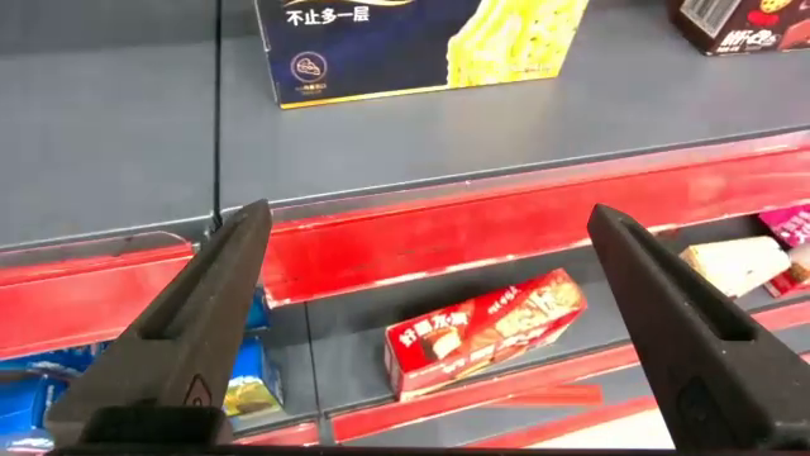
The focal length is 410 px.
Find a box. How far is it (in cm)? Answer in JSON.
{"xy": [356, 50], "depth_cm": 20.5}
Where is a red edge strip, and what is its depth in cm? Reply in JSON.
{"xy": [356, 424], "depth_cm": 53.0}
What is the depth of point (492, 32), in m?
0.21
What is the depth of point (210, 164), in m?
0.20
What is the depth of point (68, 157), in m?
0.20
